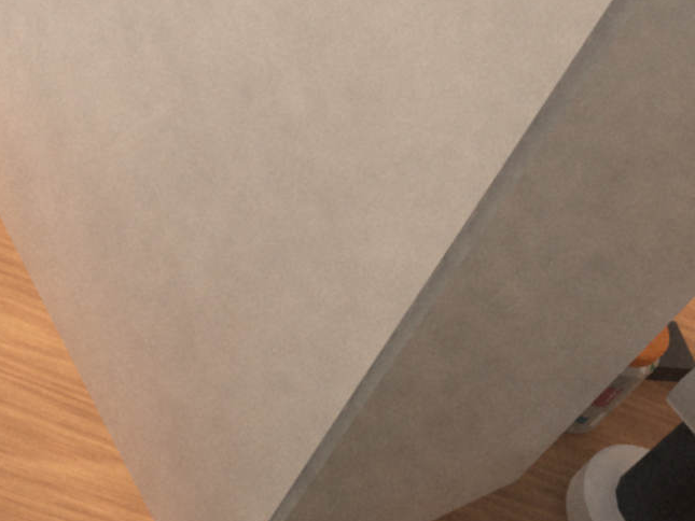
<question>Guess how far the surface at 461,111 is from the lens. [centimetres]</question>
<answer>36.8 cm.</answer>
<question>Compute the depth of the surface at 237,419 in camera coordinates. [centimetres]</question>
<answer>54.9 cm.</answer>
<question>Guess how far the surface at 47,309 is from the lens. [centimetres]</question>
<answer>74.5 cm.</answer>
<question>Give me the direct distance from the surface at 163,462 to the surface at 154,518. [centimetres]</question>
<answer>5.3 cm.</answer>
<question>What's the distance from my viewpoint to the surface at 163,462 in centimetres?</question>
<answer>63.7 cm.</answer>
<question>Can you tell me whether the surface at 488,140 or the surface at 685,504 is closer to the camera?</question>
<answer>The surface at 488,140.</answer>
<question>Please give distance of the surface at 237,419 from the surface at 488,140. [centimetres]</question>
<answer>25.4 cm.</answer>
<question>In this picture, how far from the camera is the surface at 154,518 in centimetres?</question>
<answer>66.7 cm.</answer>
